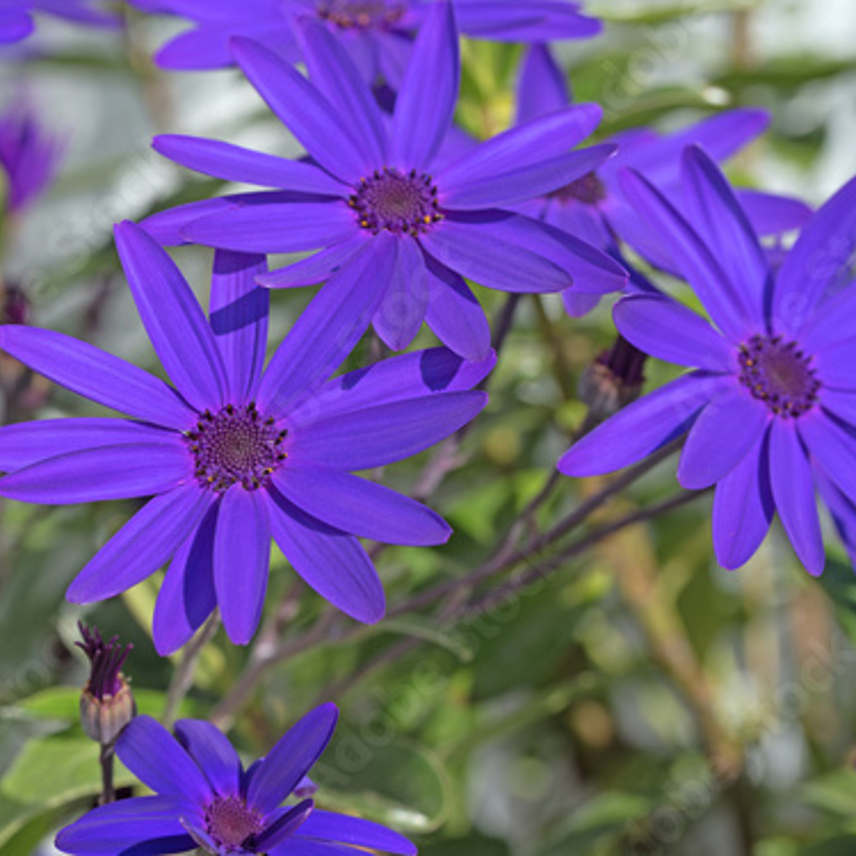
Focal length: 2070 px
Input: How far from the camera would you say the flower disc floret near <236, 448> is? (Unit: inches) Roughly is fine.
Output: 9 in
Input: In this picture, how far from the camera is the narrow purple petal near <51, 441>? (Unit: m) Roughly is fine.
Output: 0.23 m
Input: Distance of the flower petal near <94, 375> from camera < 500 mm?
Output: yep
